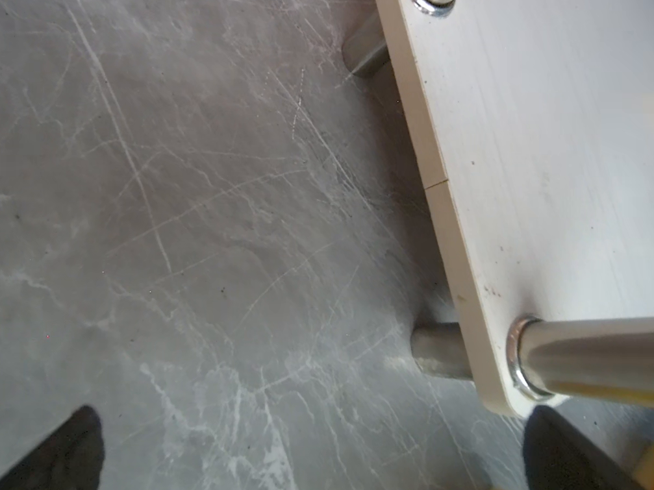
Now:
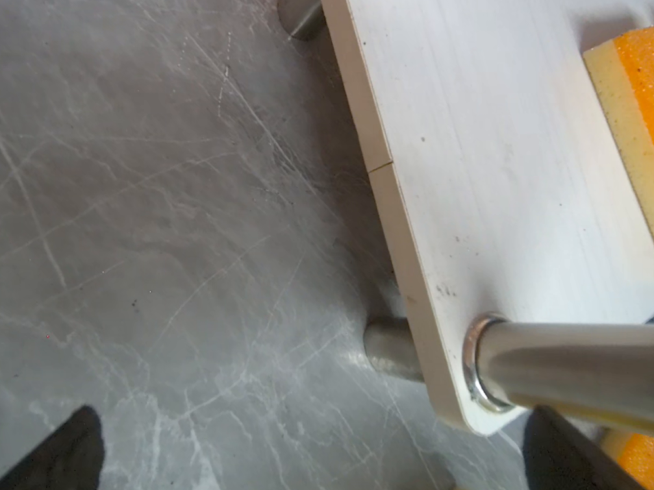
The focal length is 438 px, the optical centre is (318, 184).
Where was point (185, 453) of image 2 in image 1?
[260, 423]
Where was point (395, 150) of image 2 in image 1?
[449, 170]
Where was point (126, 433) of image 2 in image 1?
[213, 399]
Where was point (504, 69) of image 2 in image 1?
[541, 107]
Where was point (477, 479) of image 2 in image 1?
[512, 484]
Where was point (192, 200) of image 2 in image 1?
[270, 207]
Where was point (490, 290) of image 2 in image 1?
[529, 294]
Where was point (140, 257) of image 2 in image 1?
[228, 252]
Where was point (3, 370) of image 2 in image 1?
[122, 335]
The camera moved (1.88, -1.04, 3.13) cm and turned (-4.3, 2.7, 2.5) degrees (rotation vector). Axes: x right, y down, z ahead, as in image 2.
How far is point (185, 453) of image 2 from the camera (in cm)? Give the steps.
In image 1: (260, 423)
Lens distortion: small, but non-square pixels can throw off triangulation
Estimated depth ~ 16.2 cm
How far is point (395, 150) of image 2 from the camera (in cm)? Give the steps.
In image 1: (449, 170)
Lens distortion: small
With the camera's turn undone = (449, 170) rotated by (4.3, -2.7, -2.5) degrees = (426, 132)
Shift in x = 426 - 395 = 31 px
Pixels from centre = 426 - 318 = 108 px
Depth = (focal length * move right - pixels from centre * move ahead) / shift = (438 * 1.88 - 108 * 3.13) / 31 = (823.44 - 338.04) / 31 = 485.4 / 31 = 15.7 cm
